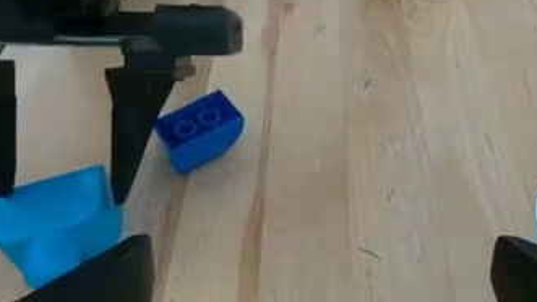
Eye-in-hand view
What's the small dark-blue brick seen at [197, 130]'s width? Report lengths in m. 0.047 m
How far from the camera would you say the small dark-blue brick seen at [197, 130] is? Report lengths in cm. 30.7 cm
